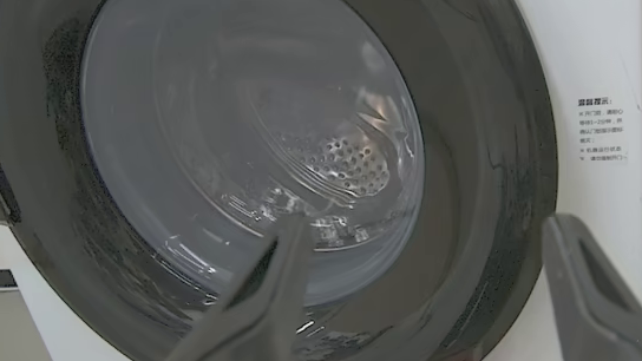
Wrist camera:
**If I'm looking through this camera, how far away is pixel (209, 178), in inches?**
21.4 in or so.

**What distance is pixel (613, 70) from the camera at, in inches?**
It's 13.9 in away.

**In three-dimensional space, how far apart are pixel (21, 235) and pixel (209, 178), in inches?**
About 6.7 in apart.

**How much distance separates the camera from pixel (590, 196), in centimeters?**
About 39.1 cm.

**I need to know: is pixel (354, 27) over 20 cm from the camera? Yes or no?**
yes

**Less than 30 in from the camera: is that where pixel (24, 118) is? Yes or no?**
yes

